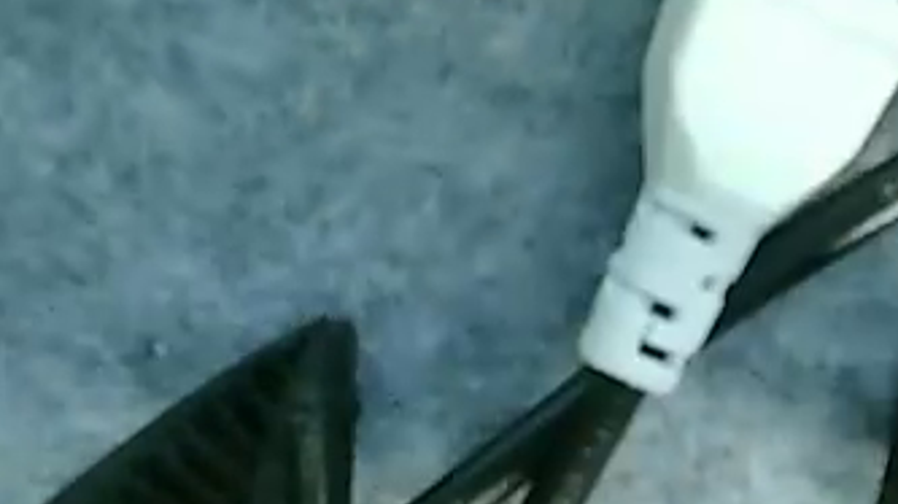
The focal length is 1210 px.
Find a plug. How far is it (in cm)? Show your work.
Location: (777, 63)
Edges: (661, 14), (845, 164)
Apparent size = √((845 − 661)² + (164 − 14)²) = 237 px
Actual size ≈ 2.0 cm
Distance = focal length × actual size ÷ apparent size = 1210 × 2.0 ÷ 237 = 10.2 cm
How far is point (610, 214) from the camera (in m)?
0.118
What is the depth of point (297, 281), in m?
0.119
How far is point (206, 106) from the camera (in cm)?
11.7
